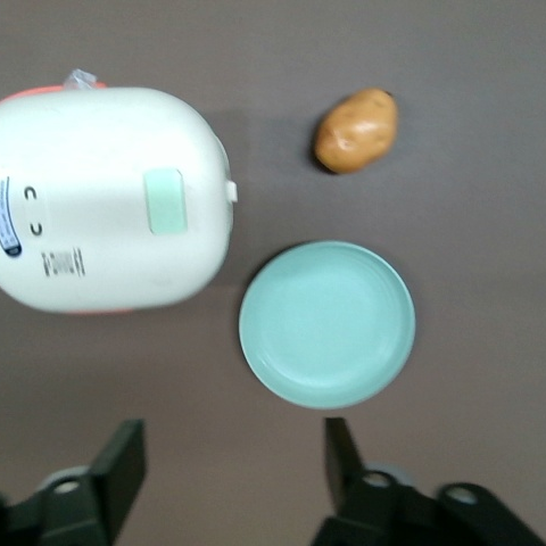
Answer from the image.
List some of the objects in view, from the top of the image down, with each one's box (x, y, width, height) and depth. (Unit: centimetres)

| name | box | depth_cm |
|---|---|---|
| brown potato | [315, 88, 83, 86] | 42.2 |
| turquoise plate | [239, 241, 176, 167] | 51.4 |

